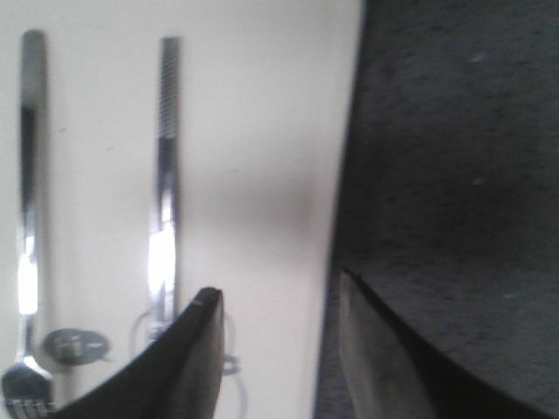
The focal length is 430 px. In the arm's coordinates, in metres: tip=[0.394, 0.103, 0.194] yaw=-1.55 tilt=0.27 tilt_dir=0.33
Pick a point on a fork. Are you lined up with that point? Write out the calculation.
Fork: pixel (26, 383)
Spot straight below the gripper: (300, 253)
Offset right in the image ≈ -0.120 m
Offset up in the image ≈ -0.052 m
Image right, in the arm's axes = (cos(yaw), sin(yaw)) = (cos(-1.55), sin(-1.55)) = (0.021, -1.000)
Image up, in the arm's axes = (-sin(yaw), cos(yaw)) = (1.000, 0.021)
Move = offset right × image right + offset up × image up = -0.120 × (0.021, -1.000) + (-0.052) × (1.000, 0.021) = (-0.055, 0.119) m
Goal = tip + move = (0.394, 0.103) + (-0.055, 0.119) = (0.339, 0.222) m
Length of the move = √((-0.055)² + 0.119²) = 0.131 m
Lined up (within 0.02 m)? 0.131 ≥ 0.02, so no
